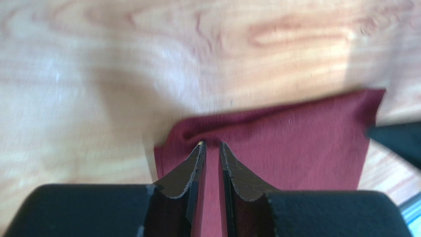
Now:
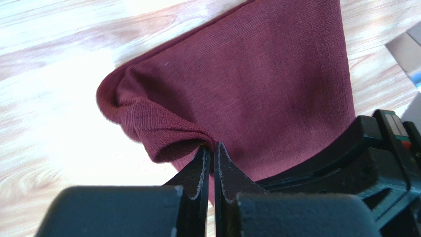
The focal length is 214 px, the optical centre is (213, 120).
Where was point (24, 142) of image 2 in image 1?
hidden
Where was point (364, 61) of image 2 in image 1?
[374, 153]
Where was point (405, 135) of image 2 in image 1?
out of view
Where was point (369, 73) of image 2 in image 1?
[374, 161]
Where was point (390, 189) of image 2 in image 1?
out of view
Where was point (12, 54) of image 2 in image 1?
hidden
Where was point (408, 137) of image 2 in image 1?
out of view
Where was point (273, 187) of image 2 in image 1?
moved
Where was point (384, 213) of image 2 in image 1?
out of view
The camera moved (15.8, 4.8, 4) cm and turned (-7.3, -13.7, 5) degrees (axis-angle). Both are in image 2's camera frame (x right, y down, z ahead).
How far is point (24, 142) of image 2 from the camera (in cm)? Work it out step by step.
In image 1: hidden, so can't triangulate
Depth: about 15.8 cm
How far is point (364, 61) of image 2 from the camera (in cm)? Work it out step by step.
In image 1: (374, 153)
Lens distortion: small
Corrected for the turn = (374, 153) rotated by (7.3, 13.7, -5) degrees = (474, 110)
Parallax in x = 474 - 364 = 110 px
Pixels from centre = 474 - 213 = 261 px
Depth = (focal length * move right - pixels from centre * move ahead) / parallax = (214 * 15.8 - 261 * 4) / 110 = (3381.2 - 1044) / 110 = 2337.2 / 110 = 21.2 cm
